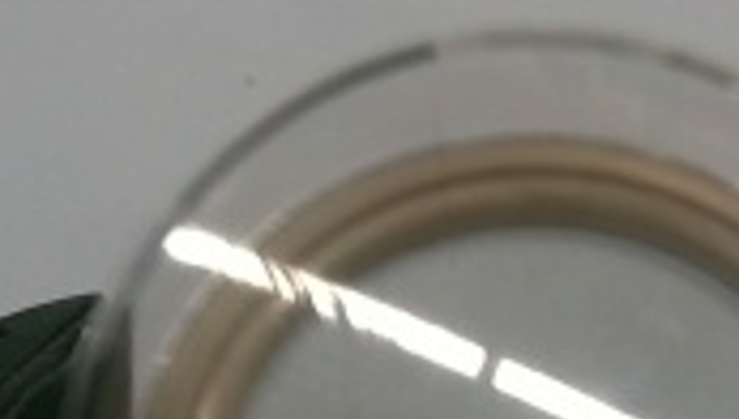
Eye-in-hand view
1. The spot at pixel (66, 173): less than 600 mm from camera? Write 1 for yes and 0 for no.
1
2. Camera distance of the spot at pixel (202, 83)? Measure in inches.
9.7
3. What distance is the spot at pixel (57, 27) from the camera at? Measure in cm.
26.4
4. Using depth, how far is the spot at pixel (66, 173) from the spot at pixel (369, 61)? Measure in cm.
7.9
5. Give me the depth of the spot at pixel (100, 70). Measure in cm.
25.3
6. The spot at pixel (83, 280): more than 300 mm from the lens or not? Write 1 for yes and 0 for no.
0
